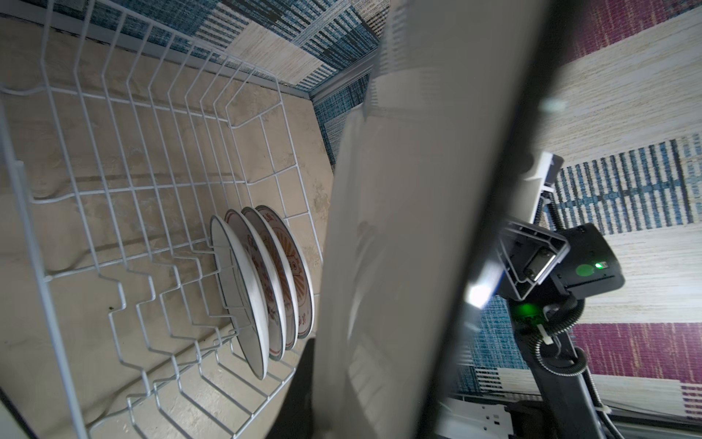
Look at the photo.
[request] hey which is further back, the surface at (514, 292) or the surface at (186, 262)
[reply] the surface at (186, 262)
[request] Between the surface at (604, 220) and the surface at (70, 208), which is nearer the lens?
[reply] the surface at (70, 208)
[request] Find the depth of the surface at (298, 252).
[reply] 30.8 cm
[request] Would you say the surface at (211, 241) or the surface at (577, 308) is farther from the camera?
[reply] the surface at (211, 241)
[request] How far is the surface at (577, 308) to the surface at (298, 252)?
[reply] 33.8 cm
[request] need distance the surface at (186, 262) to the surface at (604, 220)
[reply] 83.9 cm
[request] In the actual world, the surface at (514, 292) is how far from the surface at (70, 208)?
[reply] 46.6 cm
